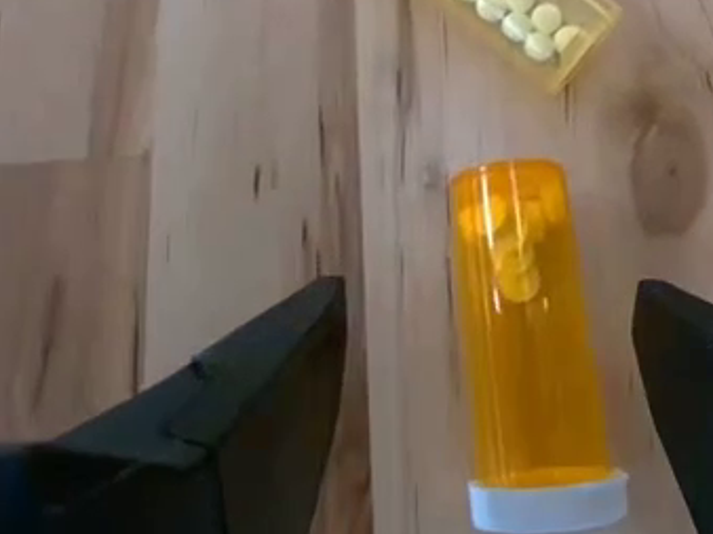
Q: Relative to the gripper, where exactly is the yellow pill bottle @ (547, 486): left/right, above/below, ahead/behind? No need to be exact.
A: 0 in right, 1 in down and 0 in back
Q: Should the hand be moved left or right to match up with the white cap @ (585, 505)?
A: right
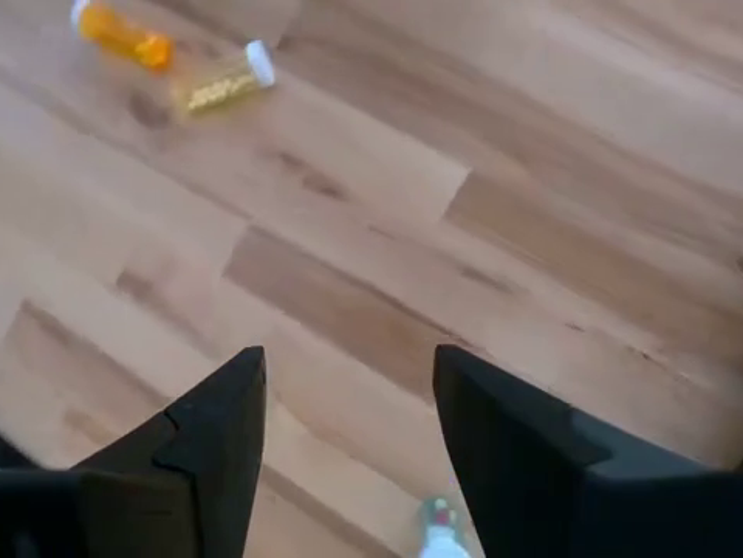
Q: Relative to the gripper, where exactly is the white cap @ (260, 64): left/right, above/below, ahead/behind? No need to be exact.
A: 2 in left, 3 in up and 9 in forward
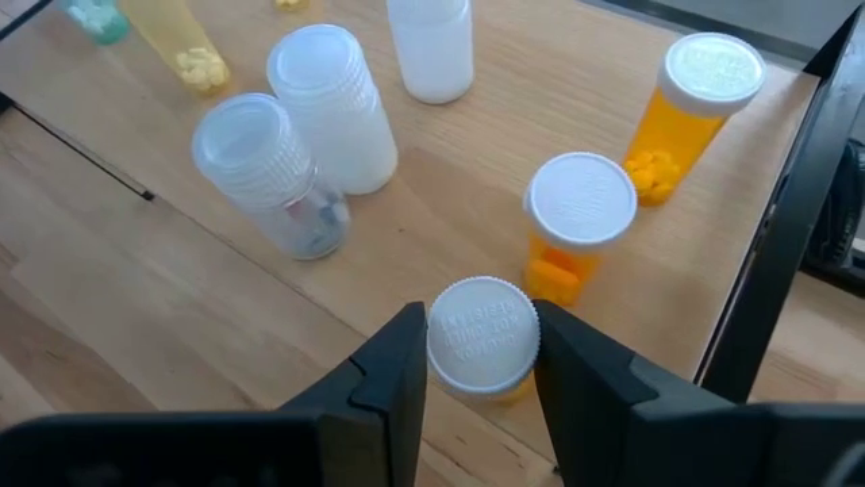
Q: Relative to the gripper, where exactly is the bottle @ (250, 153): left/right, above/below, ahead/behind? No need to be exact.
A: 3 in left, 1 in up and 1 in forward
